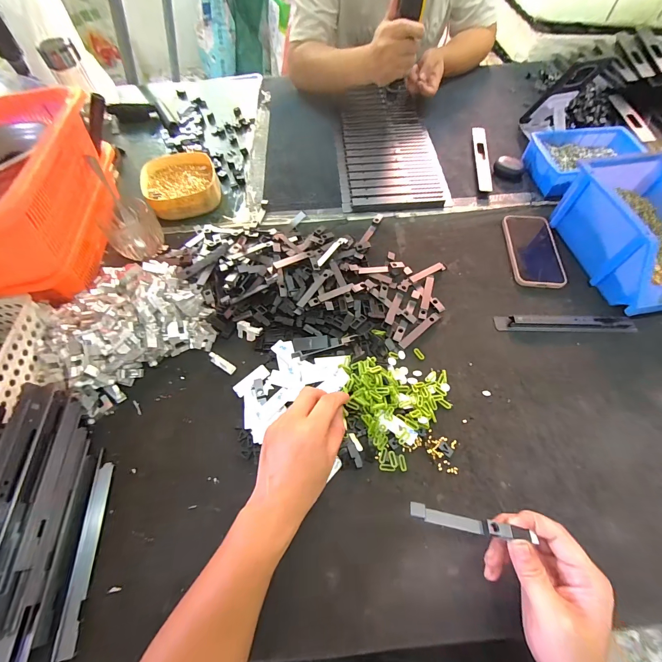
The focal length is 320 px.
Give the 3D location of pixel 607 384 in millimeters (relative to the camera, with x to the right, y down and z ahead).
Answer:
(379, 74, 437)

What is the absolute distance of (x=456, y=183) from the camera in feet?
2.16

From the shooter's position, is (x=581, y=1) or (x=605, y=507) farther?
(x=581, y=1)

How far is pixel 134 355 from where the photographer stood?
1.438ft

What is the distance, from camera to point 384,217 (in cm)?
60.4

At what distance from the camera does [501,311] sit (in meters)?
0.50

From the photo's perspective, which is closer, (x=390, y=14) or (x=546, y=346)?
(x=546, y=346)

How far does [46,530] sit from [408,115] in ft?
3.17

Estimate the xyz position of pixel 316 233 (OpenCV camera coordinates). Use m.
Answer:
(-0.025, -0.173, 0.568)

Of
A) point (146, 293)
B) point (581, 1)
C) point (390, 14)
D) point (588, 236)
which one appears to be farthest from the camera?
point (581, 1)

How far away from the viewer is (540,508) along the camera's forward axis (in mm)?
363

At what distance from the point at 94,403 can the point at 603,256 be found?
2.569 ft

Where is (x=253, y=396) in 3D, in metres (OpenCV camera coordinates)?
(-0.104, 0.088, 0.429)

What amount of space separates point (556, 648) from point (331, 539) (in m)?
0.21

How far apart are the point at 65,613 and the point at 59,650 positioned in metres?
0.03

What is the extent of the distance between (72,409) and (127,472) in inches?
4.19

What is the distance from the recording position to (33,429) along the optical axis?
36.8 centimetres

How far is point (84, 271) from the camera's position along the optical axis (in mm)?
507

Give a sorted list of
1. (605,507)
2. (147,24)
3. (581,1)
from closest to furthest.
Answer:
(605,507)
(581,1)
(147,24)

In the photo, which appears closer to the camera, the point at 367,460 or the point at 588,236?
the point at 367,460

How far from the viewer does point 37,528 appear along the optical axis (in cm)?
33.3

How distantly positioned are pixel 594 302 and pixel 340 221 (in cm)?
44.3

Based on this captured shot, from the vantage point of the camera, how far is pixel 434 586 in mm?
335
